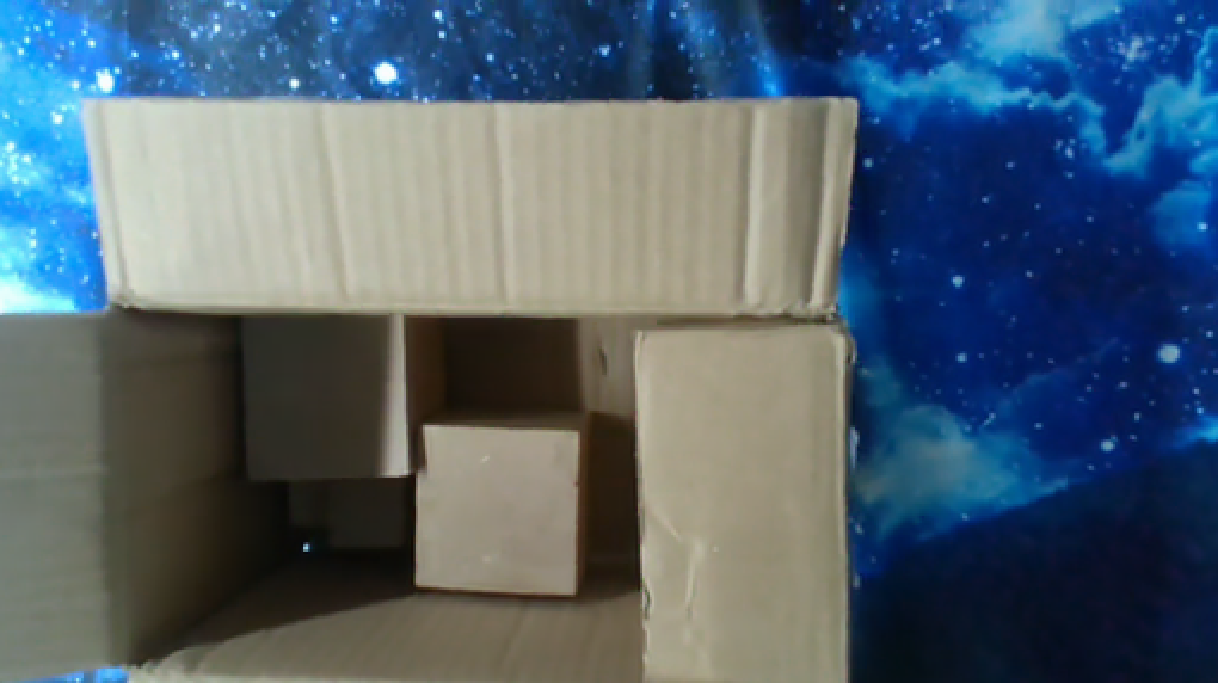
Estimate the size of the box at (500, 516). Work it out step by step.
Actual span ≈ 6.2 cm
Edge pixels: (499, 594), (503, 420)
Apparent span = √((503 − 499)² + (594 − 420)²) = 174 px
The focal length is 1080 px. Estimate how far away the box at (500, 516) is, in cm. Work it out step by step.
Depth = focal length × actual span ÷ apparent span = 1080 × 6.2 ÷ 174 = 38.5 cm
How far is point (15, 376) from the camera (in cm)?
29.1
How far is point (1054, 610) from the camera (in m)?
0.423
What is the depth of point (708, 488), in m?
0.294
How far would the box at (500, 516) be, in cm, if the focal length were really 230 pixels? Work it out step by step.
Depth = focal length × actual span ÷ apparent span = 230 × 6.2 ÷ 174 = 8.2 cm
